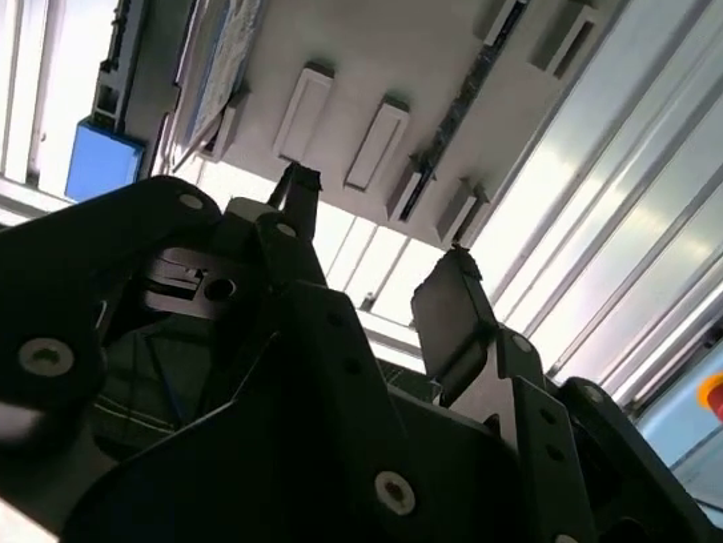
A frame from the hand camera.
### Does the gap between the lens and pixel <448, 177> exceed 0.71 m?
No

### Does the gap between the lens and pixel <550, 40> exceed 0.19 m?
Yes

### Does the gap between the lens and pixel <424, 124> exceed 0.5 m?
No

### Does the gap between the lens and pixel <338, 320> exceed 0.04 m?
Yes

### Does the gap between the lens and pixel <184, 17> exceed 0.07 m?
Yes

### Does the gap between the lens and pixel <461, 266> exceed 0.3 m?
No

